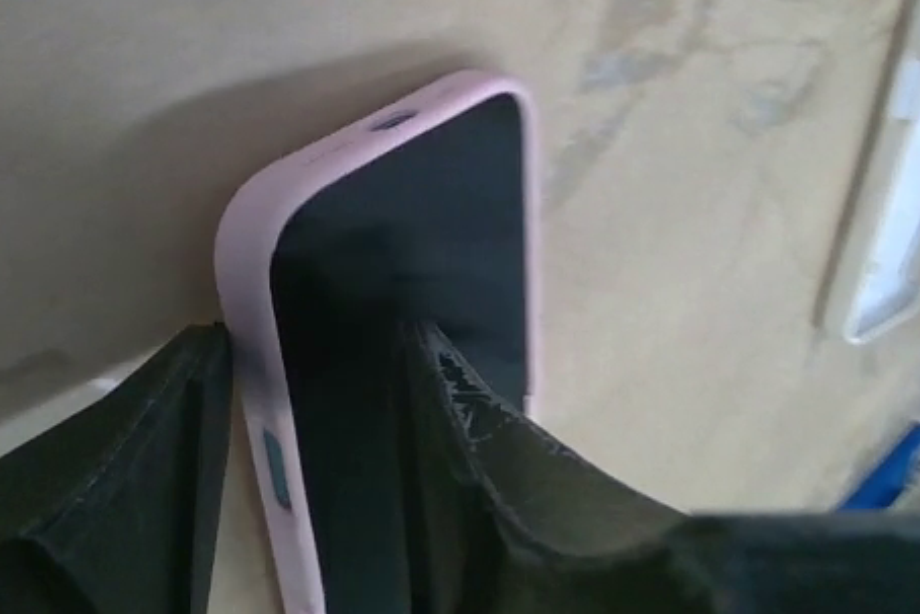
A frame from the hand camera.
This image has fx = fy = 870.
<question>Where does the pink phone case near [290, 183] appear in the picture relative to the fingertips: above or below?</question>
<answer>Above.</answer>
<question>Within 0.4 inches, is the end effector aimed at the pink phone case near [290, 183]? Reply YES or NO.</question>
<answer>NO.</answer>
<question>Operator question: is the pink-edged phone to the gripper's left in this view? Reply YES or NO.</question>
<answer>NO.</answer>
